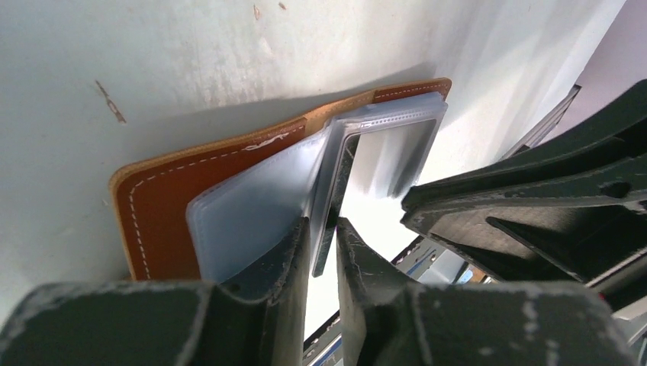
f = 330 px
hey which is further back, point (444, 16) or point (144, 183)
Tell me briefly.
Point (444, 16) is further.
Estimate the distance that separates point (622, 33) and point (91, 50). Round it. Tell me briefly.
Just about 0.71 m.
How far is it from point (175, 85) over to point (444, 16)? Round it. Tell me briefly.
Just about 0.12 m.
From where this photo was taken, how far away is point (201, 182)? Round it. Tell me briefly.
Point (201, 182) sits about 0.09 m away.
Estimate depth: point (323, 21). Round it. Tell me briefly.
0.10 m or so.
depth from camera for point (175, 85)
Round it. Tell me briefly.
It's about 0.08 m away.
Would you say point (91, 50) sits under 0.1 m away from the camera? Reply YES or NO.
YES
depth from camera for point (622, 33)
Round it. Tell me briefly.
It's roughly 0.51 m from the lens.
